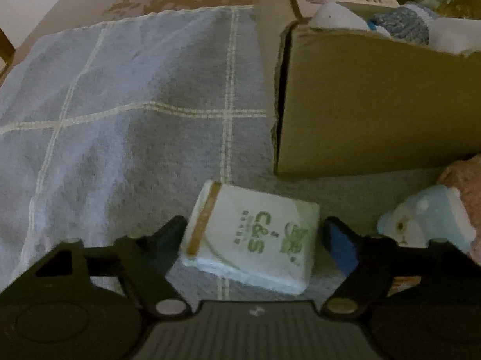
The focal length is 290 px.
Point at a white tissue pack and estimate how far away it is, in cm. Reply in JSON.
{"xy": [245, 236], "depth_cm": 13.0}
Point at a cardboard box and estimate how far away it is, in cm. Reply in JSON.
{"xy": [358, 102], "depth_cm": 11.1}
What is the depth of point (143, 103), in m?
0.196
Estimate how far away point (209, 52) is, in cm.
23.3
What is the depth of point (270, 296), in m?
0.138
